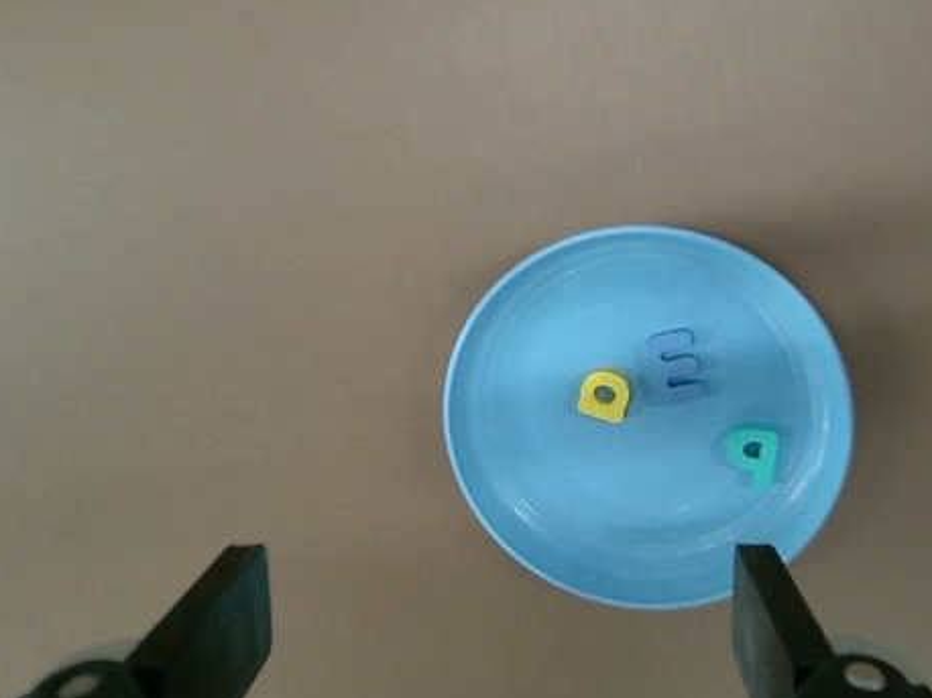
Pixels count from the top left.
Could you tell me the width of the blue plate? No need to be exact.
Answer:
195 mm
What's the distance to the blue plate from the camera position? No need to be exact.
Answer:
410 mm
